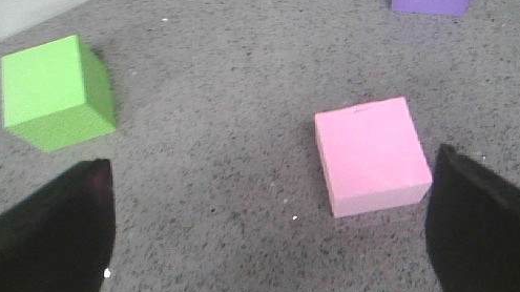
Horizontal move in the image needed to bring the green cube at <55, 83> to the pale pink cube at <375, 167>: right.
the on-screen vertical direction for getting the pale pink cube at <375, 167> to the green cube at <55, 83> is up
